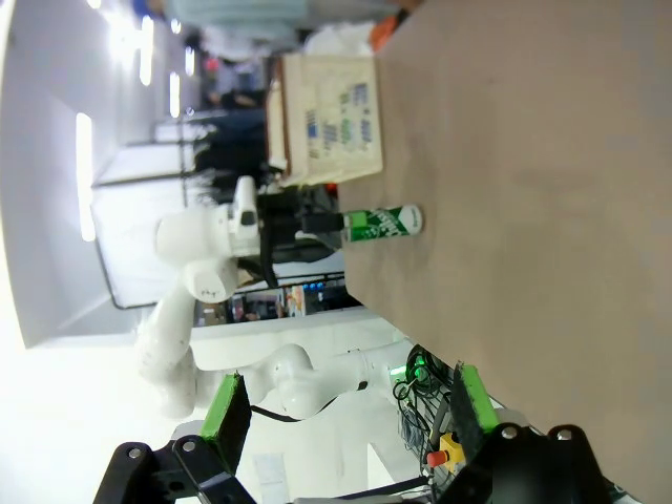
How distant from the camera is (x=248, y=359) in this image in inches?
72.10

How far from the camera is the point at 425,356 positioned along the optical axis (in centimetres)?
90.2

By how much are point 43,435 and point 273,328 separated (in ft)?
5.142

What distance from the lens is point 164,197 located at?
2140 mm

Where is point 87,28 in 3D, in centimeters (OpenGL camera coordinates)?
(-227.7, 211.7, -254.0)

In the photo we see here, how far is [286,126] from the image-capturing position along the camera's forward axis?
0.722 metres

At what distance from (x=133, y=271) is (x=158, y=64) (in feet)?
8.514

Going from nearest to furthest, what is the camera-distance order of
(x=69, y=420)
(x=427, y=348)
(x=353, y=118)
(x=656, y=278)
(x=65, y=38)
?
(x=656, y=278) → (x=427, y=348) → (x=353, y=118) → (x=69, y=420) → (x=65, y=38)

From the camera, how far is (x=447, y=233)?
0.570 metres

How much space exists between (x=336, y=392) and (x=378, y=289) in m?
0.303

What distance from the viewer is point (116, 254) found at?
6.977 ft

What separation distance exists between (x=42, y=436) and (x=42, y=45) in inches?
109.72

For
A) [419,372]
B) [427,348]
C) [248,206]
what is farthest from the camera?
[419,372]

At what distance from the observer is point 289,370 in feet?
3.052

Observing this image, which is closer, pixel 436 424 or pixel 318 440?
pixel 436 424

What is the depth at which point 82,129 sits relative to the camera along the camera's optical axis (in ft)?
8.658

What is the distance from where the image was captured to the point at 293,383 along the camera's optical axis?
90.2 centimetres

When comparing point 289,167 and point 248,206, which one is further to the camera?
point 289,167

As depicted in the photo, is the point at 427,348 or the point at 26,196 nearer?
the point at 427,348

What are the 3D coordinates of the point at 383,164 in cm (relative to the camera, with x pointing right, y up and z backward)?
(10.0, 20.0, -78.6)

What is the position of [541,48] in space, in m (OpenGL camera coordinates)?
(0.214, 0.220, -0.319)

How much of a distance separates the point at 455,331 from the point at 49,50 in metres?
3.419

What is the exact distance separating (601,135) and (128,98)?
13.688 feet
